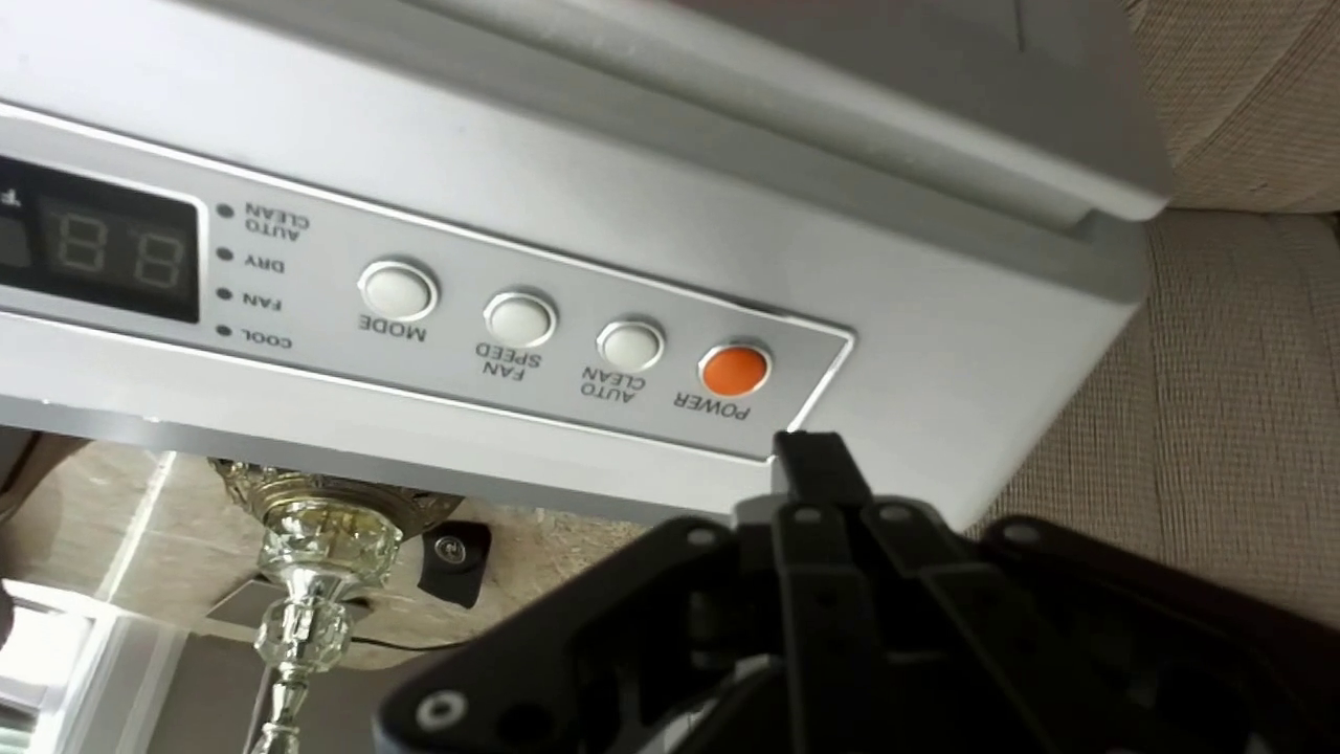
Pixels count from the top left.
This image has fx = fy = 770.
The display @ (105, 245) to the orange POWER button @ (734, 372), how far? Use a full sentence. From the display to the orange POWER button it is 13 centimeters.
Confirm or deny: the orange POWER button is wider than 4 centimeters. Answer yes or no. no
